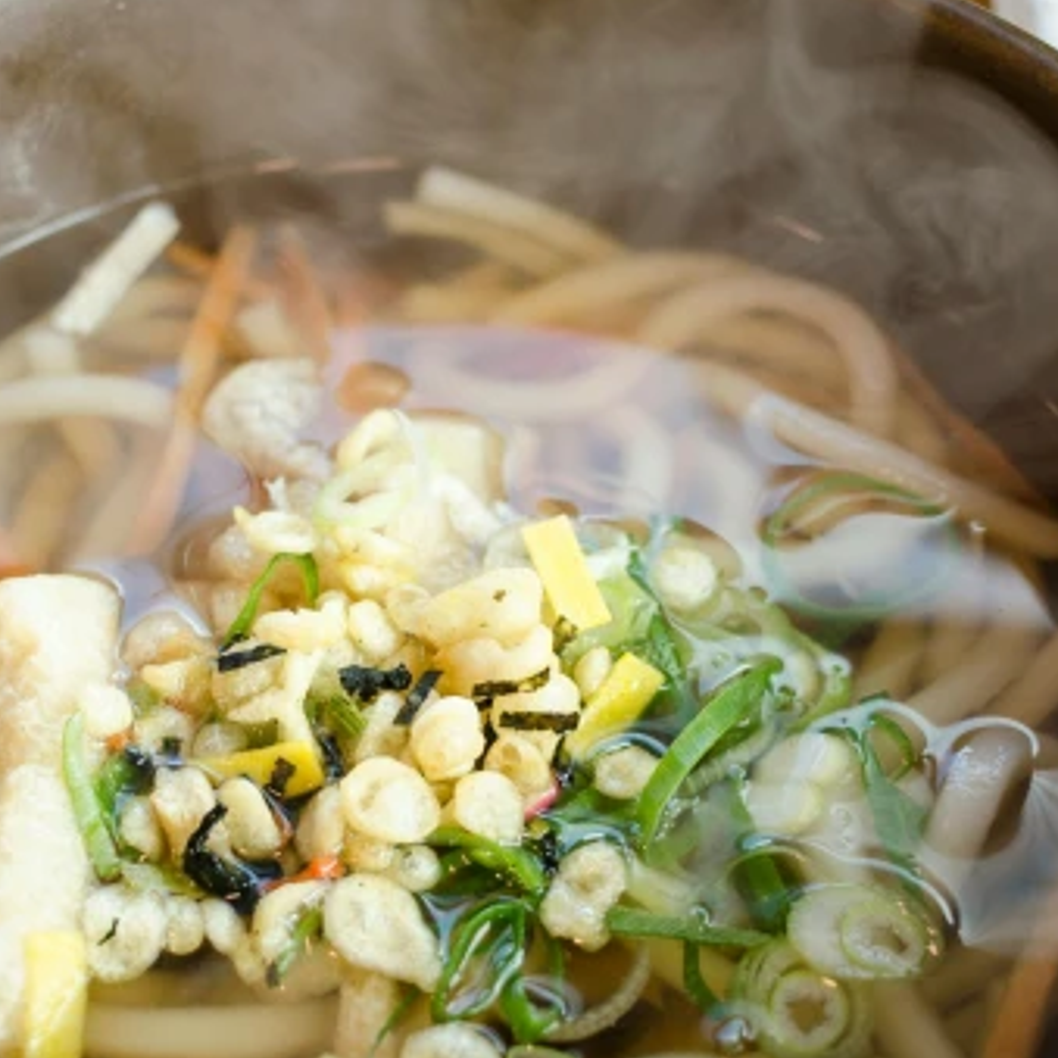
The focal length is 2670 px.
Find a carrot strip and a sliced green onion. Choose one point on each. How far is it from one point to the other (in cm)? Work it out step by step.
Carrot strip: at (1022, 1025), depth ≈ 24.8 cm
Sliced green onion: at (703, 741), depth ≈ 25.9 cm
Difference across the image ≈ 3.9 cm
Depth difference = 25.9 - 24.8 = 1.1 cm
Total distance = √(difference across the image² + depth difference²) = √(3.9² + 1.1²) = 4.1 cm
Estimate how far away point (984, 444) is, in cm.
29.4
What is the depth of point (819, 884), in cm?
25.6
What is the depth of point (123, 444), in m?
0.300
